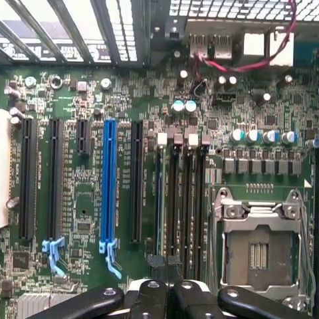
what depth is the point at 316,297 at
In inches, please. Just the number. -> 8
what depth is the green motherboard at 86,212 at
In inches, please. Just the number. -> 8
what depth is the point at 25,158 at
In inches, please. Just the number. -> 8
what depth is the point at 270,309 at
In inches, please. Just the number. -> 3
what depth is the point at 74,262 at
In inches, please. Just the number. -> 8
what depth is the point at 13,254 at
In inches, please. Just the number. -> 8
